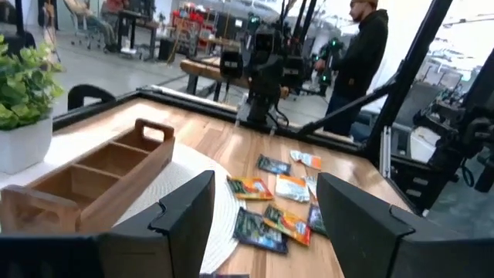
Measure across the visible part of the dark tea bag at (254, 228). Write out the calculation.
Actual size ~ 8.0 cm
Edges: (236, 224), (287, 237)
Size in the image = sqrt((287 - 236)**2 + (237 - 224)**2) = 53 px
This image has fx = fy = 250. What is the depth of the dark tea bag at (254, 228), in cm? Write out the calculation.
Depth = focal length * actual size / size in the image = 250 * 8.0 / 53 = 37.7 cm
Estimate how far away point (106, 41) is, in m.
4.257
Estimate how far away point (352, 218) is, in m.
0.079
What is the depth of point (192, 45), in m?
3.979
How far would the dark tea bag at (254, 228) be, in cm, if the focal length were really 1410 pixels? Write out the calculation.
Depth = focal length * actual size / size in the image = 1410 * 8.0 / 53 = 212.8 cm
